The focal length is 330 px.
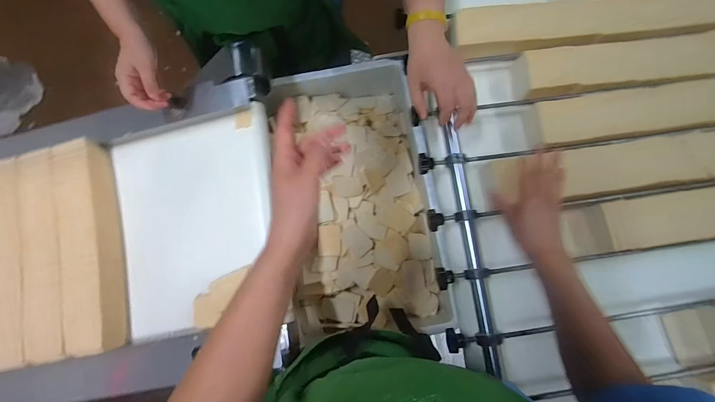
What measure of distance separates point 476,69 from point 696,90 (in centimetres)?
33.5

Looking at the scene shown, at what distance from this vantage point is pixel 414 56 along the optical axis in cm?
49.8

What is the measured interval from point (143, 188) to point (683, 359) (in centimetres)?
97.5

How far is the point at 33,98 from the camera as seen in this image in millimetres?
1867

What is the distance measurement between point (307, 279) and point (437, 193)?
0.354 metres

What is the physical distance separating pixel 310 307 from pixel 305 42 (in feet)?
2.103

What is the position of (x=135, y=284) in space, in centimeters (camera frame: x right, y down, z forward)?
(-42.5, 15.9, 63.7)

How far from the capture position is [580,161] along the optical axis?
34.68 inches

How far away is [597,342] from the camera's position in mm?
387

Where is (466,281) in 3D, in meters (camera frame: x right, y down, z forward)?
(0.174, 0.129, 0.533)

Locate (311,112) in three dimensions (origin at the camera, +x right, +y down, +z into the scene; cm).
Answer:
(-12.1, -23.3, 88.1)

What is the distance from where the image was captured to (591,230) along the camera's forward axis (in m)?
0.535

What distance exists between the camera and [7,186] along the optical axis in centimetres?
63.9

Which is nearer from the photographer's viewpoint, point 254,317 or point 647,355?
point 254,317

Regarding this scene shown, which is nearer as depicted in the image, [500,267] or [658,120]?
[500,267]

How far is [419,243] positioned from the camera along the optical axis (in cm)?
81.6

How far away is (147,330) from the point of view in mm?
623

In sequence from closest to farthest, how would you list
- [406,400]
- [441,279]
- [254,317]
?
[406,400] → [254,317] → [441,279]

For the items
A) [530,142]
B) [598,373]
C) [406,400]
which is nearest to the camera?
[406,400]

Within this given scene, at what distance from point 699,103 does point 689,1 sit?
0.935 ft

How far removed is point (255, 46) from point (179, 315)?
56.5 cm

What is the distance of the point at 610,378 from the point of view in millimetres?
370

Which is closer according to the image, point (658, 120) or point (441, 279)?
point (441, 279)
